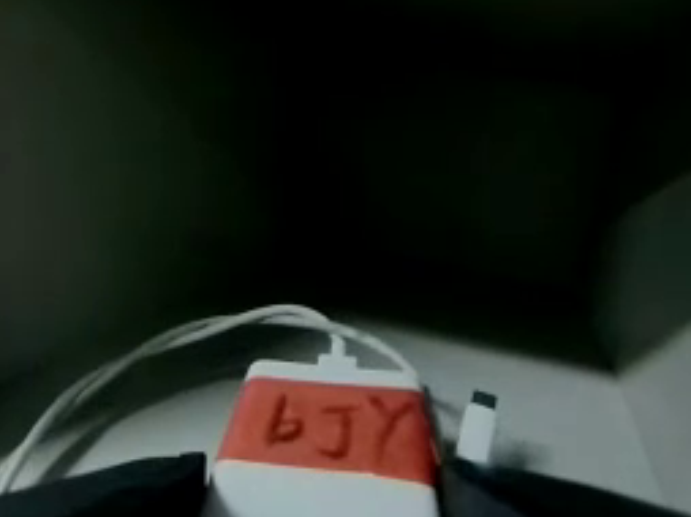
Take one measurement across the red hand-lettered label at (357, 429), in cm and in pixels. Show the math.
Real span ≈ 5.2 cm
Opposite edges: (232, 413), (431, 439)
Span in pixels = √((431 - 232)² + (439 - 413)²) = 201 px
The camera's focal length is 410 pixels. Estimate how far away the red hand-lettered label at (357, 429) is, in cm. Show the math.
Depth = focal length · real span / span in pixels = 410 · 5.2 / 201 = 10.6 cm
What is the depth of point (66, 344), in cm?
17.2
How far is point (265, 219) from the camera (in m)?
0.348
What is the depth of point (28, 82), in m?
0.126
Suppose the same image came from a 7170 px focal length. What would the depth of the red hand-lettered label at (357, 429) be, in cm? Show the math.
Depth = focal length · real span / span in pixels = 7170 · 5.2 / 201 = 185.5 cm
